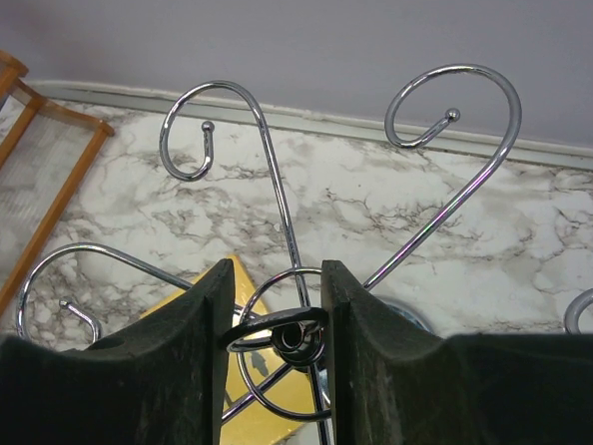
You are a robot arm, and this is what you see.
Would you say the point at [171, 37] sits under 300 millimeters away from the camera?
No

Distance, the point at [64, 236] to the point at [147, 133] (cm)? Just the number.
20.3

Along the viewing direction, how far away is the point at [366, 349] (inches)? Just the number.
2.7

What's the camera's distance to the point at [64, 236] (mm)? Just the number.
593

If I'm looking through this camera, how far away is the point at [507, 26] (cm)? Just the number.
35.7

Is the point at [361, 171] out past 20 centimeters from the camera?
Yes

